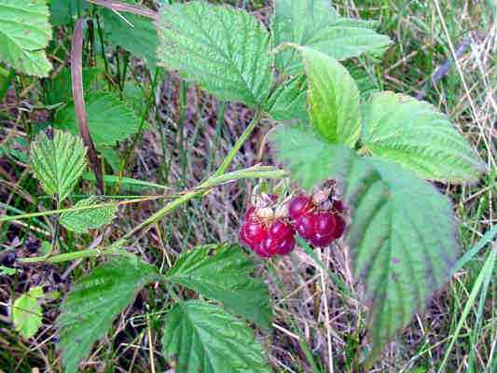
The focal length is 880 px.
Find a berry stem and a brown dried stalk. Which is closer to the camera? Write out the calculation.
Berry stem: at (239, 144), depth ≈ 24.6 cm
Brown dried stalk: at (80, 101), depth ≈ 29.5 cm
Depths: 24.6 < 29.5
Closer to the camera: berry stem
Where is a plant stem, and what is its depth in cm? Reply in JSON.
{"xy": [163, 213], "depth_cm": 25.8}
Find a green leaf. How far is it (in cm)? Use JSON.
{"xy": [381, 227], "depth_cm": 18.9}
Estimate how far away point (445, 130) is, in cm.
22.1
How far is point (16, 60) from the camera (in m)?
0.281
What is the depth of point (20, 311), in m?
0.312
